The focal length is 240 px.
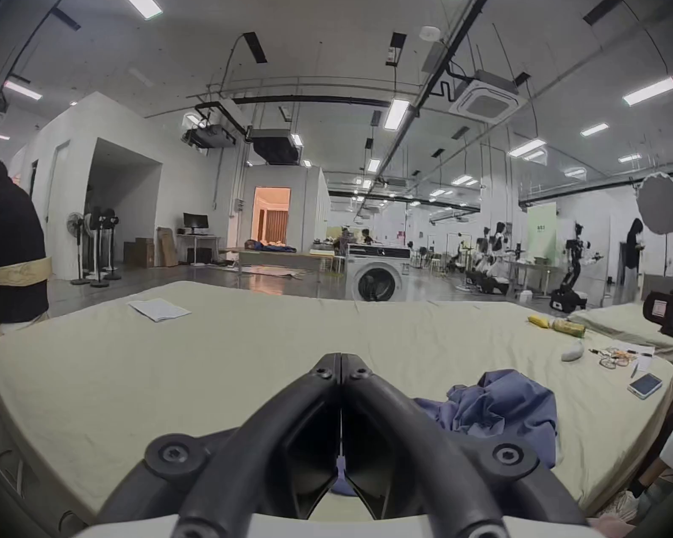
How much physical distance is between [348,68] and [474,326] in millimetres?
6491

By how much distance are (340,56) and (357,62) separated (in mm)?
462

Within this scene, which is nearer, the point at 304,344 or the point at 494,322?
the point at 304,344

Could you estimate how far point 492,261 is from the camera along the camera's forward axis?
181.87 inches

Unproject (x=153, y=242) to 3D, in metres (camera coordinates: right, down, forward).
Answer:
(-4.018, -0.500, 4.275)

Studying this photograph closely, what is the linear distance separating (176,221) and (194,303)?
546.3 centimetres

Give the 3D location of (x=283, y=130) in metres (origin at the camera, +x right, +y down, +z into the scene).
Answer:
(-1.327, -3.408, 5.187)

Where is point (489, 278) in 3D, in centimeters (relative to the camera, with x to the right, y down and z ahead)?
(317.2, 25.3, 435.4)

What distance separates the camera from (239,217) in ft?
22.355

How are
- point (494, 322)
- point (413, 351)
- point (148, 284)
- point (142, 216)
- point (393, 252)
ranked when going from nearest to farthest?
point (413, 351)
point (494, 322)
point (393, 252)
point (148, 284)
point (142, 216)

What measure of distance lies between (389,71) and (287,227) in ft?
17.191

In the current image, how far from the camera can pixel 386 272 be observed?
2.249 metres

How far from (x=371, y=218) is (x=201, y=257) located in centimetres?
556.1

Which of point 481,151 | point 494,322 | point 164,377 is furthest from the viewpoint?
point 481,151

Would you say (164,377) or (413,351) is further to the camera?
(413,351)

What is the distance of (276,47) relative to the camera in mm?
3830

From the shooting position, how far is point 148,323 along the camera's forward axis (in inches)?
22.38

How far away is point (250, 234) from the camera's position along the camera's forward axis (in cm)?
696.1

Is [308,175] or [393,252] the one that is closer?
[393,252]

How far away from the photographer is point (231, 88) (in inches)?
208.07

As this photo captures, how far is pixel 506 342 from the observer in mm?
652

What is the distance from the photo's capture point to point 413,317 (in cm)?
94.8

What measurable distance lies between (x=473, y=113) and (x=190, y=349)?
4718 mm
